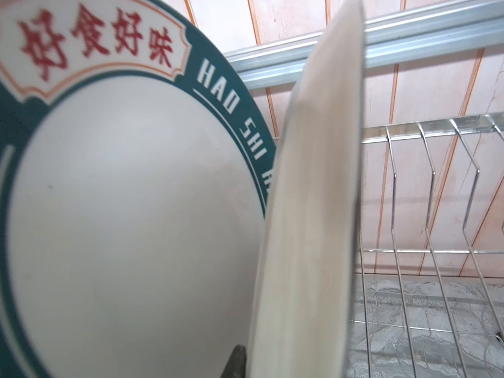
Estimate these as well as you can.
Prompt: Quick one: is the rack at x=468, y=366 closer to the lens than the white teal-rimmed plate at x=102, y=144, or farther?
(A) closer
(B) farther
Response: B

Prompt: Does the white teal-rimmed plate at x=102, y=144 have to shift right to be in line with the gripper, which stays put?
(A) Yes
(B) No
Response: A

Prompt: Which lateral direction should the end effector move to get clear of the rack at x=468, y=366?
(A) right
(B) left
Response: B

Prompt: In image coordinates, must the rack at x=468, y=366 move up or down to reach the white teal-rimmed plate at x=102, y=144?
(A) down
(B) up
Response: B

